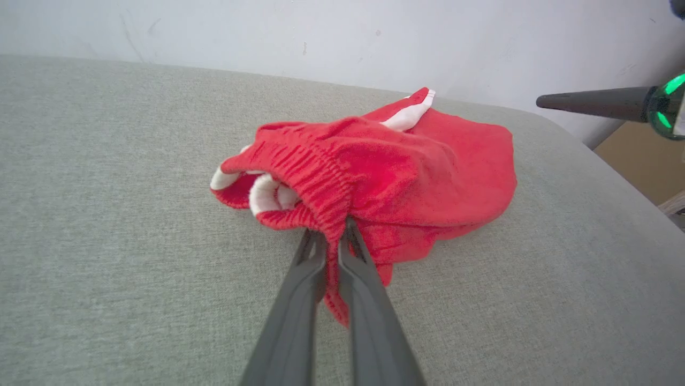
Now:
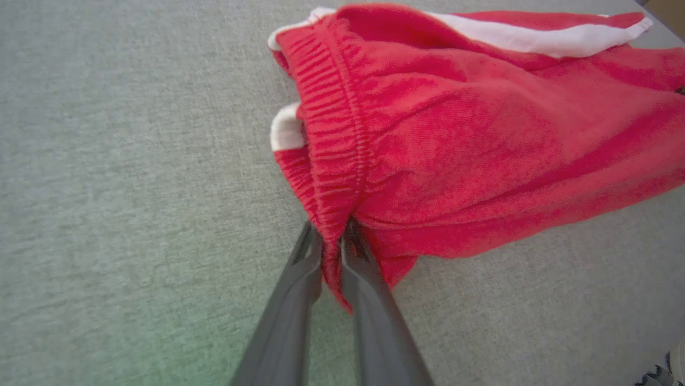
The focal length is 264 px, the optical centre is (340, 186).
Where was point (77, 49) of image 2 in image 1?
[114, 229]
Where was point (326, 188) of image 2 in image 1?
moved
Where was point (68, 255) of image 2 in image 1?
out of view
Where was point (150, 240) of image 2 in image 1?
out of view
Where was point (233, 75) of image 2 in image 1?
[240, 265]
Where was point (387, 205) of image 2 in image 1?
moved
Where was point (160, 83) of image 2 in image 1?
[178, 272]
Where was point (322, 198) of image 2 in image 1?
moved
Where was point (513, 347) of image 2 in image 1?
out of view
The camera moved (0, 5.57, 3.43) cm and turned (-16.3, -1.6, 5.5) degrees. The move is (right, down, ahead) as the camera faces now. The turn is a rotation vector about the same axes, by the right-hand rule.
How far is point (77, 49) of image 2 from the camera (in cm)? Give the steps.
Match in image 1: (114, 229)
Lens distortion: too large to triangulate
Depth ~ 11.2 cm
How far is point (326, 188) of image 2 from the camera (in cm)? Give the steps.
Match in image 1: it moved, so can't triangulate
Depth ~ 8.2 cm
